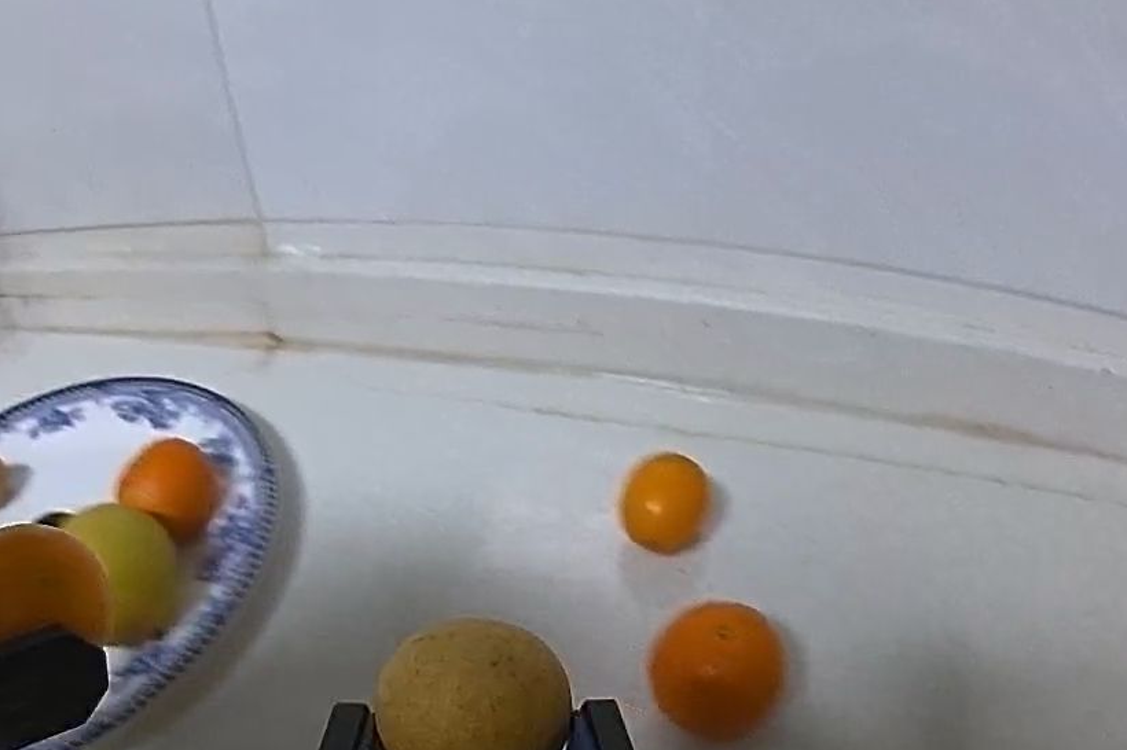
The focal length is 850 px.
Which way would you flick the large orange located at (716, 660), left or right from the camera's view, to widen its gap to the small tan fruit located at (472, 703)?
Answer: Right.
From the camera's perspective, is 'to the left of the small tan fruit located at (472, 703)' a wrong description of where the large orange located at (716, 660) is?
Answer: Yes.
